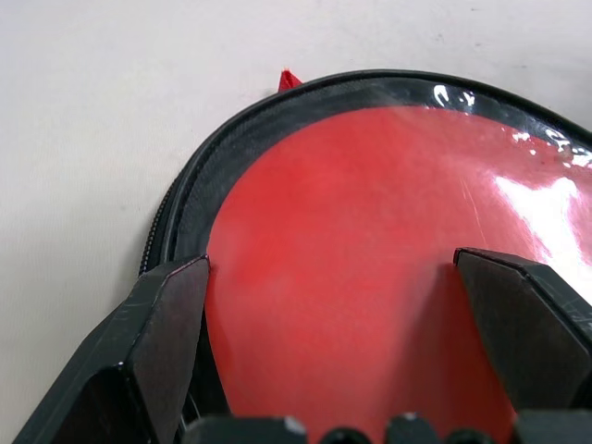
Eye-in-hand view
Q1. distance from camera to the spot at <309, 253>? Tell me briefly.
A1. Roughly 11.1 cm from the viewpoint.

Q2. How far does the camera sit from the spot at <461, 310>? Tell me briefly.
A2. 10.3 cm.

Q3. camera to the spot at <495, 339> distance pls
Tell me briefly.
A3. Close to 8.5 cm.

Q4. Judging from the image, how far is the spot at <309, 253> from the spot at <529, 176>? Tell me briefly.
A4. Just about 8.7 cm.

